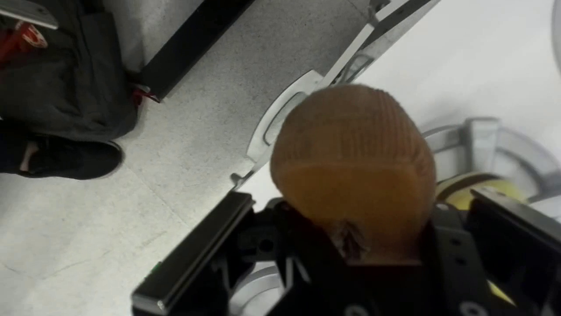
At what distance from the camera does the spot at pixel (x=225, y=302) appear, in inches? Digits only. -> 3.4
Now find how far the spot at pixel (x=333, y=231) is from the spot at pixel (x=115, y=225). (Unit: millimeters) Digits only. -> 849
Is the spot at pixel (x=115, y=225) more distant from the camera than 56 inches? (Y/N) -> N
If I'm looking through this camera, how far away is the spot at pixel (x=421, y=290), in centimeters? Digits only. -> 8.3
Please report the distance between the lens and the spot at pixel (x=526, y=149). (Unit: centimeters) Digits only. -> 21.1
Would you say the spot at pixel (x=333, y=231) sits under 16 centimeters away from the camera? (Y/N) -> Y
